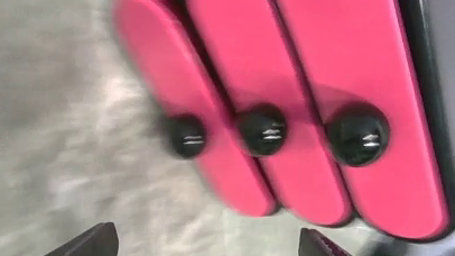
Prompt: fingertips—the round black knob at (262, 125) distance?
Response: Measured from the fingertips, the round black knob at (262, 125) is 10.2 cm away.

